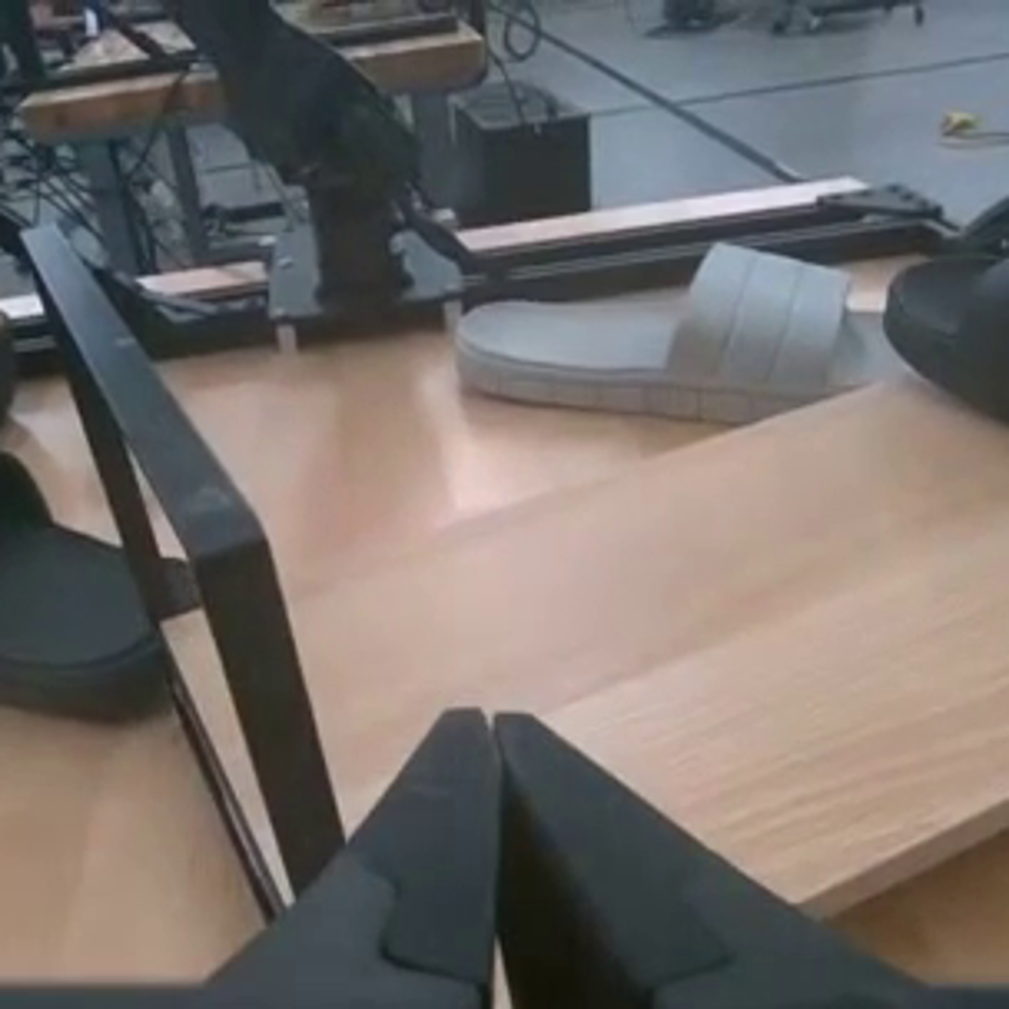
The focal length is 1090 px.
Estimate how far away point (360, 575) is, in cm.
37.7
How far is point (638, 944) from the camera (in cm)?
6.4
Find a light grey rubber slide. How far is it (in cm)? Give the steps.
Position in the image: (728, 353)
Opposite edges: (496, 395), (843, 305)
Size in pixels = √((843 - 496)² + (395 - 305)²) = 358 px
True size ≈ 17.4 cm
Depth = focal length · true size / size in pixels = 1090 · 17.4 / 358 = 53.0 cm
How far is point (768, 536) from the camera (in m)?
0.363
